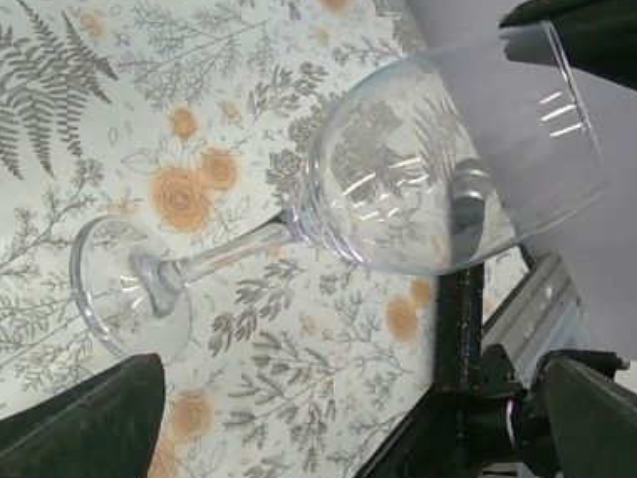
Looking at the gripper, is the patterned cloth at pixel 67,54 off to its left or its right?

left

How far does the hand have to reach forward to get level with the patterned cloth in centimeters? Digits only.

28.4

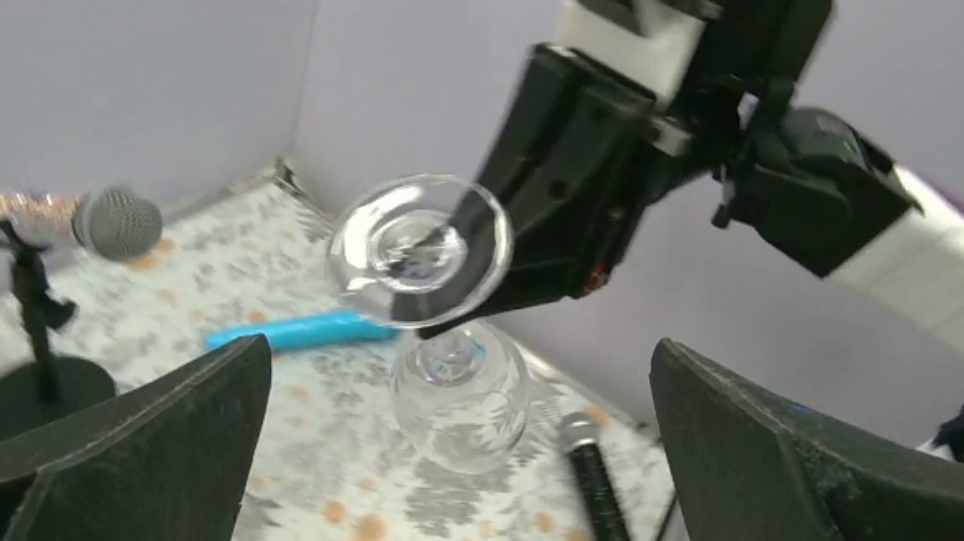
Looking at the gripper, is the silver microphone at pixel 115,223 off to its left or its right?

left

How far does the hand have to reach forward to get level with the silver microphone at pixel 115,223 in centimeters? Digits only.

21.4

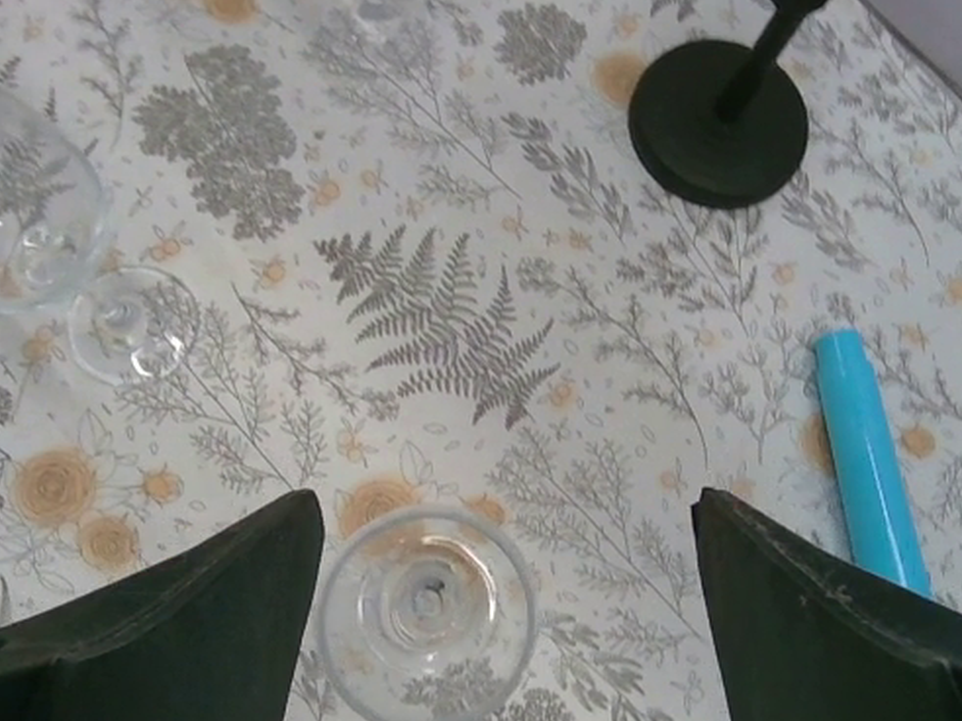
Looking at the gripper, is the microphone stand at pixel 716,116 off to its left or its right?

right

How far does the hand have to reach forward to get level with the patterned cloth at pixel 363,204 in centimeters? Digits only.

30.3

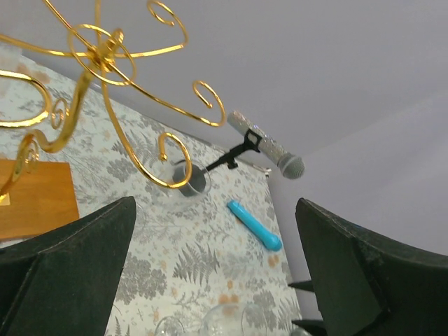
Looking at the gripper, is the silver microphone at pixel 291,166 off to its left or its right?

right

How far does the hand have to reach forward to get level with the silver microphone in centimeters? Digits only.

27.6

